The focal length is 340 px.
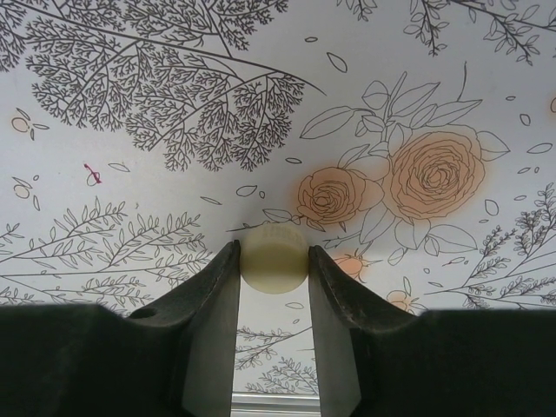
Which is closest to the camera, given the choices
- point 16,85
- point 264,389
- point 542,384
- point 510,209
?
point 542,384

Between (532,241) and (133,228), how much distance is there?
6.86 inches

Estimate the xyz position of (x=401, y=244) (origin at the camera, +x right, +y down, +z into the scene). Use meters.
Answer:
(0.054, 0.016, 0.150)

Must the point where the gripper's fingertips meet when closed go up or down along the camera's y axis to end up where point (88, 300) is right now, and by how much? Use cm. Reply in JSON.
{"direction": "down", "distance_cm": 2.6}

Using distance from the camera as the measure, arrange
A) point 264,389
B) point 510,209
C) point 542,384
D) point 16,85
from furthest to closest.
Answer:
point 264,389, point 510,209, point 16,85, point 542,384

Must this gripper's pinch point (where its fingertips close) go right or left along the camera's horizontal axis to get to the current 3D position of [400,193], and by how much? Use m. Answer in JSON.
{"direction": "right", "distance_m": 0.050}

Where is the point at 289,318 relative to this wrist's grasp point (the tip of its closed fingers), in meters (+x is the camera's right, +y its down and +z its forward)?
(0.007, 0.037, 0.024)

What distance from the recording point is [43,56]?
0.361 ft

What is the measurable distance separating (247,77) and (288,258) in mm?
71

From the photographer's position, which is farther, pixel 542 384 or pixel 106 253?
pixel 106 253

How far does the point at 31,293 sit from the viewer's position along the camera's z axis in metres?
0.162

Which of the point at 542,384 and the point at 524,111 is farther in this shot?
the point at 524,111

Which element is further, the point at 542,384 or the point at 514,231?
the point at 514,231

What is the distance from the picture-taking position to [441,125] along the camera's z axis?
0.123 meters

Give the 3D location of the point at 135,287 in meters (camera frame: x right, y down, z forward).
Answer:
(-0.068, 0.038, 0.161)

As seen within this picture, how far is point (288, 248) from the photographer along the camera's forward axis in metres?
0.139

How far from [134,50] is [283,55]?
0.048 m

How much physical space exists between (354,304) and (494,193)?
0.094 meters

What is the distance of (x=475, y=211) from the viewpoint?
0.142m

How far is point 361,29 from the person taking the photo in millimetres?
107

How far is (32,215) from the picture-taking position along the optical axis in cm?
14.0

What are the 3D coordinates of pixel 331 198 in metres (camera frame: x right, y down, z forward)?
(0.021, -0.003, 0.138)

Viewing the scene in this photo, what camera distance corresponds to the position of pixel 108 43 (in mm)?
108

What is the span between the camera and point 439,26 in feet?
0.352

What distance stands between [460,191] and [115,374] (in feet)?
0.447

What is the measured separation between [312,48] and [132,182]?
83 mm

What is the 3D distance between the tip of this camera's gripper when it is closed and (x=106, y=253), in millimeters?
75
